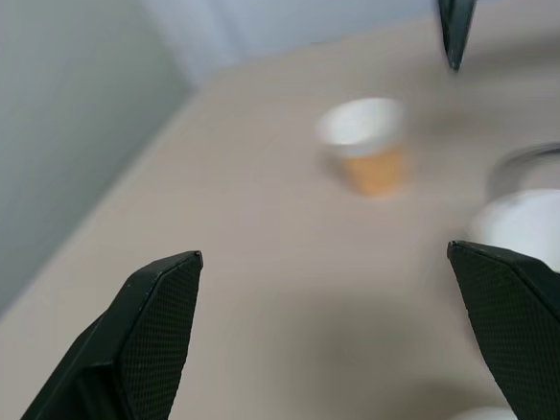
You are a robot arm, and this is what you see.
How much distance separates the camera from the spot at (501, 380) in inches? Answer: 3.1 inches
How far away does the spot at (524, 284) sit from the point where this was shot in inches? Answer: 2.8 inches
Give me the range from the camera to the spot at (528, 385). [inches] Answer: 2.8 inches
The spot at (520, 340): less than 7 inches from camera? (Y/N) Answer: Y
